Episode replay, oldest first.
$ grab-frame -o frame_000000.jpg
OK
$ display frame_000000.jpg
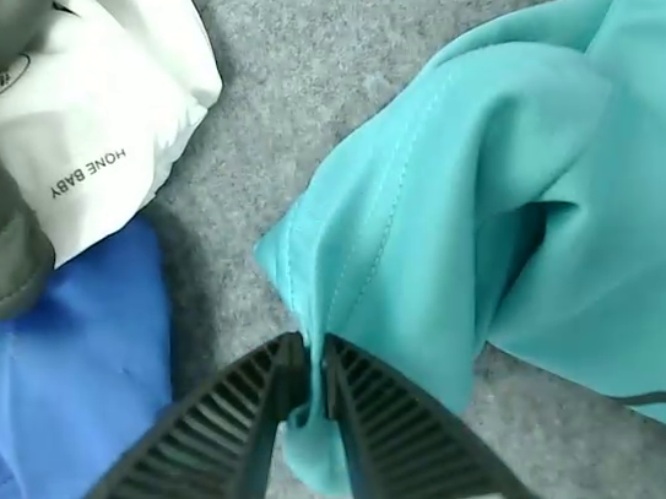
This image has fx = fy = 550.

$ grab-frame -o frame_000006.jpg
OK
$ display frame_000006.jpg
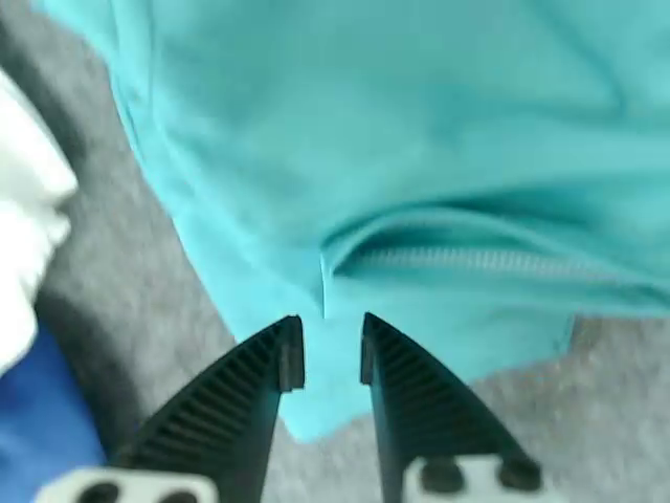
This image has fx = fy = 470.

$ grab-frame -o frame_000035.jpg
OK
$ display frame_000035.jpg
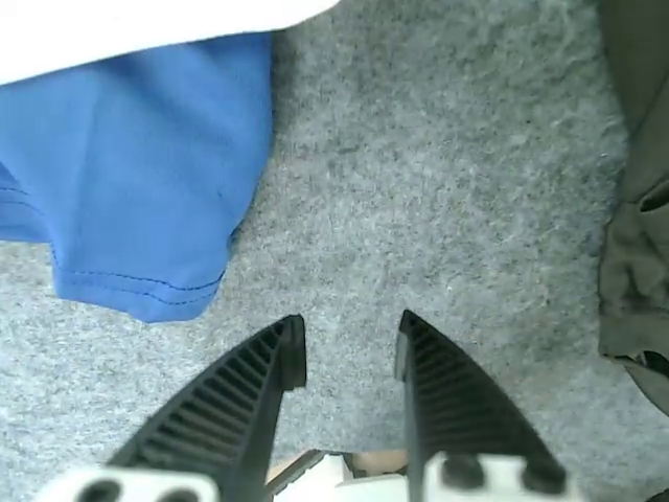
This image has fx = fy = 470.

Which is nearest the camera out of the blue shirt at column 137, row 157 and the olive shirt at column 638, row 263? blue shirt
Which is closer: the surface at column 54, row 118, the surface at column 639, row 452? surface at column 54, row 118
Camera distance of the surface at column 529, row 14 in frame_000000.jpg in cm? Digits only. 15.8
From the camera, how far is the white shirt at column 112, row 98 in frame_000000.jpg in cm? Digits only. 17.3
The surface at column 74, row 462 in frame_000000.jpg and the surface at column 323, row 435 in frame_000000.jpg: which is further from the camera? surface at column 74, row 462 in frame_000000.jpg
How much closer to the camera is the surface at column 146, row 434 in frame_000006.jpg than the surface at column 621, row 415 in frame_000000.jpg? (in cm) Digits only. 7.9
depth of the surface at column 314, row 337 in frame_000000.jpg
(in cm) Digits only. 13.7
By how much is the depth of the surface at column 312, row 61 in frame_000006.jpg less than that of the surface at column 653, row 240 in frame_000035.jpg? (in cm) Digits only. 4.1
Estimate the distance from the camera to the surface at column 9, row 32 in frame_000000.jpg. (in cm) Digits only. 17.3
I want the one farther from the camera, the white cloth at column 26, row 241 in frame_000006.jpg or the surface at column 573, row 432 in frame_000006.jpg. surface at column 573, row 432 in frame_000006.jpg
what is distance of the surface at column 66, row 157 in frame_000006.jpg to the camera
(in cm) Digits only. 14.6
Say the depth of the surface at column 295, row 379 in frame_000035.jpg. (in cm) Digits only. 12.4
